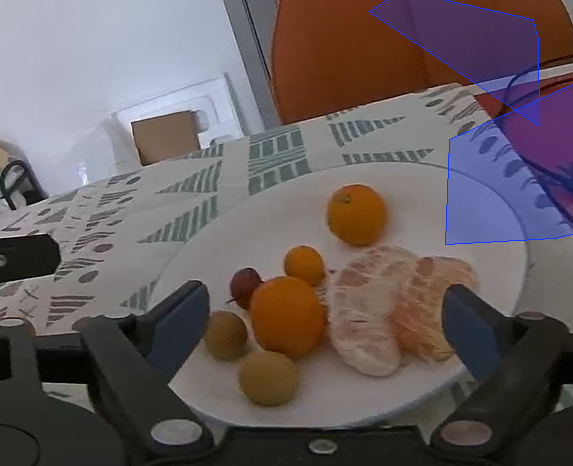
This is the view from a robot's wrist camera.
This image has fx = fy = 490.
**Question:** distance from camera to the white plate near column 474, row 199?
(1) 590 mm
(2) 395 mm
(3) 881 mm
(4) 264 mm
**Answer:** 4

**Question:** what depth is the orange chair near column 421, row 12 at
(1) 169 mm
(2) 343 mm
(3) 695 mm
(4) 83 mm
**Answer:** 3

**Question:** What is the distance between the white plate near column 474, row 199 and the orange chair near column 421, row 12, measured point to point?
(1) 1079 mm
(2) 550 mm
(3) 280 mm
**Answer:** 2

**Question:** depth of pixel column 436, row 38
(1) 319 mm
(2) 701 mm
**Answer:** 2

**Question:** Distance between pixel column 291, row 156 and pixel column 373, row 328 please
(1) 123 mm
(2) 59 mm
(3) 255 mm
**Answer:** 3

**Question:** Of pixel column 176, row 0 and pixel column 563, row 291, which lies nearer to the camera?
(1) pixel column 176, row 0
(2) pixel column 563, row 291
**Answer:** 2

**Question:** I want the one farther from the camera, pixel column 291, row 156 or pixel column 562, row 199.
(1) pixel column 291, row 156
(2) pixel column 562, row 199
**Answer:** 1

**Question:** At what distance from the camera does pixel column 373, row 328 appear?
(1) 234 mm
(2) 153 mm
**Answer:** 1

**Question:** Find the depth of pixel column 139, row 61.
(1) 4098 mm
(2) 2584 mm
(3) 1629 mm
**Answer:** 3

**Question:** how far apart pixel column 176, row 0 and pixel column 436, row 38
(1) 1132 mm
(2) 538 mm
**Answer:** 1

